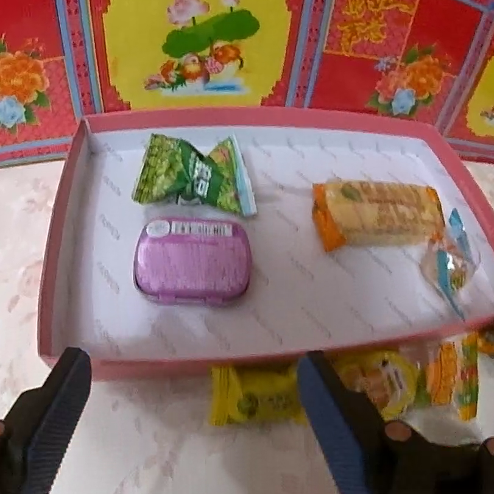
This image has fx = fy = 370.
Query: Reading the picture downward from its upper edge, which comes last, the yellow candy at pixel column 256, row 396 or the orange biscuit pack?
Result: The yellow candy.
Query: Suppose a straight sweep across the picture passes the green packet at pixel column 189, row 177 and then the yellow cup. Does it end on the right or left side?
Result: Right.
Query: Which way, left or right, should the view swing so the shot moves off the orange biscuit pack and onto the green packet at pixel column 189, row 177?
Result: Left.
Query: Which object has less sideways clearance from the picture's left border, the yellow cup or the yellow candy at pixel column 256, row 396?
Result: The yellow candy.
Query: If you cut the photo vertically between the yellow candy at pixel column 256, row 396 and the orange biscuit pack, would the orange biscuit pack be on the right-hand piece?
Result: Yes.
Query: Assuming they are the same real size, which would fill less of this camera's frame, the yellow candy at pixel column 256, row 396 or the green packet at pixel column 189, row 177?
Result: The green packet.
